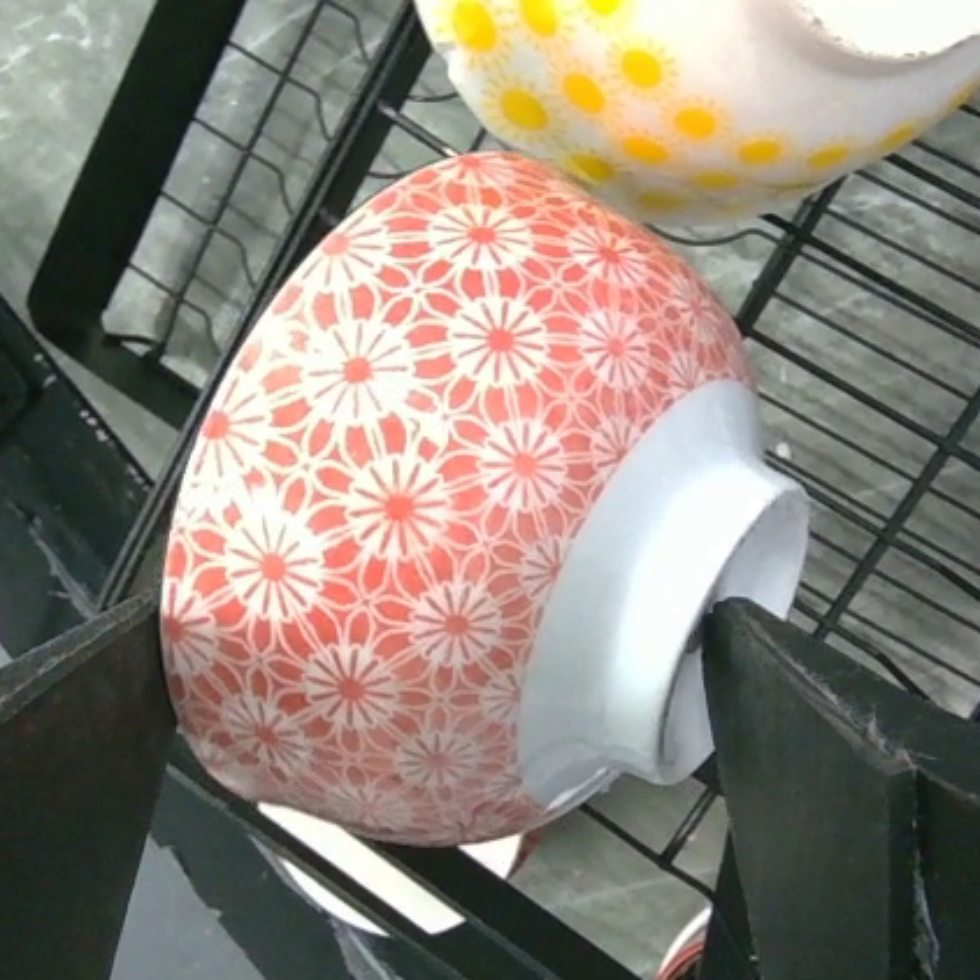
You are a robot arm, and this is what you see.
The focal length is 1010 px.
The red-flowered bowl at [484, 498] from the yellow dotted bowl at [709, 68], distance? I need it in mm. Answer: About 72 millimeters, straight-line.
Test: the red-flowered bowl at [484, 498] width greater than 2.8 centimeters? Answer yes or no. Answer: yes
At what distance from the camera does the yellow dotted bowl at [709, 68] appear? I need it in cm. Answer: Approximately 14.3 centimeters.
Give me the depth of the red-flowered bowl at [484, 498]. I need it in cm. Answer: Close to 12.3 centimeters.
